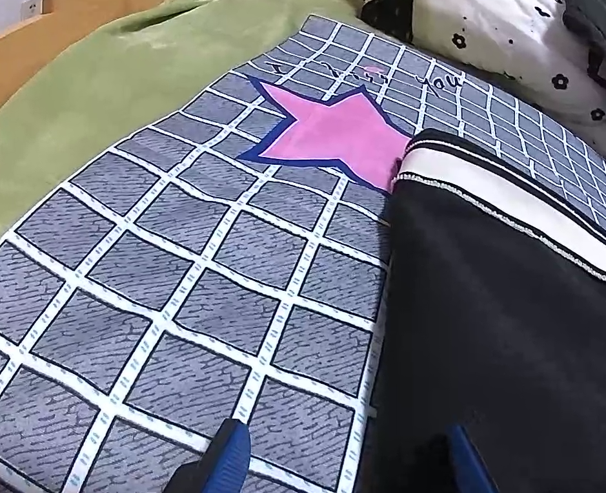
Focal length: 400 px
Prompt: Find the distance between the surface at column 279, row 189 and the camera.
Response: Approximately 22.4 cm.

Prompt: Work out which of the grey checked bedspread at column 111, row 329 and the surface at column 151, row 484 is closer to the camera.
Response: The surface at column 151, row 484 is in front.

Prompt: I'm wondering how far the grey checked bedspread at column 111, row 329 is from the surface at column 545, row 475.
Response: Roughly 17.8 cm in a straight line.

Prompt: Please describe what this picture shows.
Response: A folded black cloth with a white band lies on a grey checked bed covering decorated with a star, with a plain green cloth and flower-patterned fabric behind it and gripper tips at the lower edge.

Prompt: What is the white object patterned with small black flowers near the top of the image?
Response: It appears to be a pillow or a similar piece of soft bedding.

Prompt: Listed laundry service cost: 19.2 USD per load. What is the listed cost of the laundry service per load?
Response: The listed cost is 19.2 USD per load.

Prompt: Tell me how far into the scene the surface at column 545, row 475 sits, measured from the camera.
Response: 11.6 cm or so.

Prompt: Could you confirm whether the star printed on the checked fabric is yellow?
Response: The star is not yellow; it is pink with a dark blue outline.

